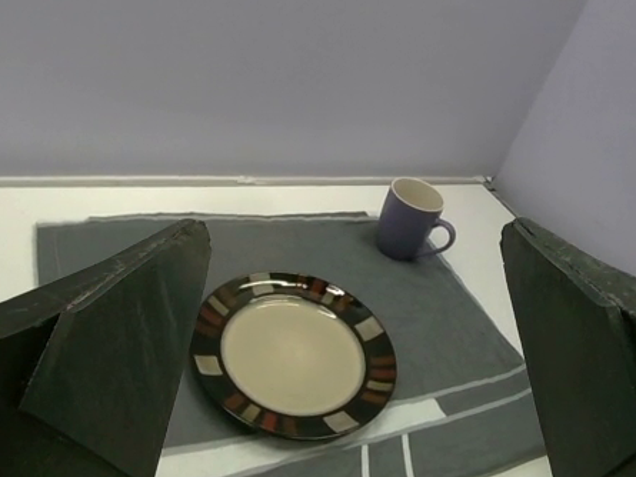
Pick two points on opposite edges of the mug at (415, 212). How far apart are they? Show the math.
Real size ≈ 11.6 cm
Edge pixels: (415, 179), (415, 257)
Size in pixels = 257 - 179 = 78 px
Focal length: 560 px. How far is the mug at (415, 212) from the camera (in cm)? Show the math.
Depth = focal length * real size / size in pixels = 560 * 11.6 / 78 = 83.3 cm
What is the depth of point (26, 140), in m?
0.70
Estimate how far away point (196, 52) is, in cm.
73.5
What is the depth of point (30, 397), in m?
0.07
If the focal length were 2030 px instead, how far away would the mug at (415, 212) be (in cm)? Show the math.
Depth = focal length * real size / size in pixels = 2030 * 11.6 / 78 = 301.9 cm
